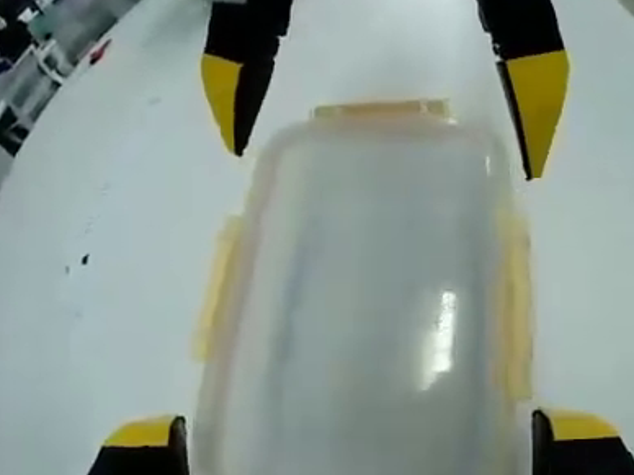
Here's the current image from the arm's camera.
Question: How far from the camera would you say point (151, 275) is? Round it.
Answer: The depth is 0.24 m.

Question: Between point (544, 382) and point (265, 124), what's the distance? Round it.
Answer: Around 0.27 m.

Question: What's the camera depth reading for point (299, 340)? Round it.
Answer: 0.19 m.

Question: Which is nearer in depth, point (142, 111) or point (540, 146)?
Answer: Looks like point (540, 146).

Question: When you look at this photo, can you tell me which of the two, point (265, 124) or point (544, 382), is positioned farther away from the camera that took it?
Answer: Farther: point (265, 124)

